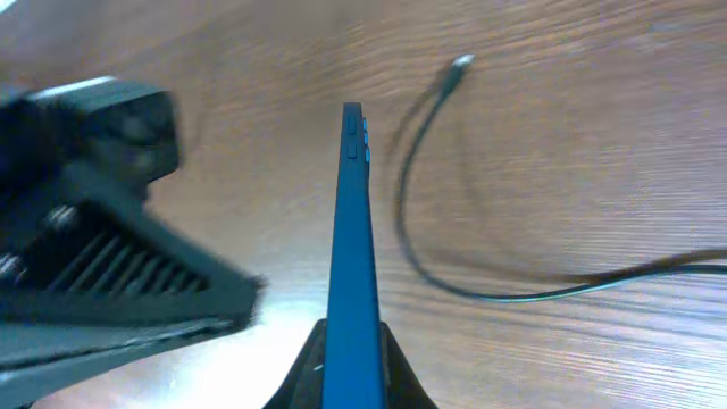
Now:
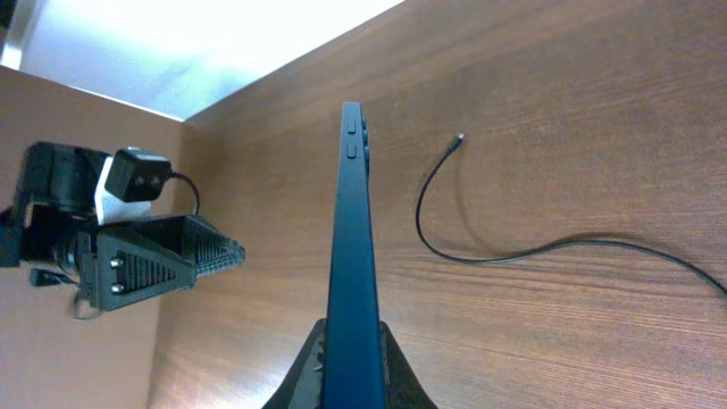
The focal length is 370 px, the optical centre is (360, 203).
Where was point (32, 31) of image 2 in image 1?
out of view
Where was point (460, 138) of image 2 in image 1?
[461, 63]
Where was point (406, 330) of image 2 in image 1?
hidden
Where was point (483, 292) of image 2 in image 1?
[520, 336]
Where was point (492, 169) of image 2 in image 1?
[529, 125]
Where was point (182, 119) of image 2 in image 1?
out of view
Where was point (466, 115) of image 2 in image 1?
[470, 16]
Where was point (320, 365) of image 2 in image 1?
on the gripper
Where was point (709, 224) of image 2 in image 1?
out of view
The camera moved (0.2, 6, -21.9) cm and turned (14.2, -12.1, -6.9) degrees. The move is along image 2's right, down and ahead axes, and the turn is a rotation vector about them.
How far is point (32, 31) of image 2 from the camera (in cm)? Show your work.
In image 1: out of view, so can't triangulate
Depth by eye: about 67.5 cm
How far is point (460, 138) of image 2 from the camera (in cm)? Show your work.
In image 1: (461, 63)
Lens distortion: small
Corrected for the turn = (461, 63) rotated by (-14.2, 12.1, 6.9) degrees = (554, 171)
Shift in x = 554 - 460 = 94 px
Pixels from centre = 554 - 360 = 194 px
Depth = (focal length * move right - pixels from centre * move ahead) / shift = (370 * 0.2 - 194 * (-21.9)) / 94 = (74 - (-4248.6)) / 94 = 4322.6 / 94 = 46.0 cm
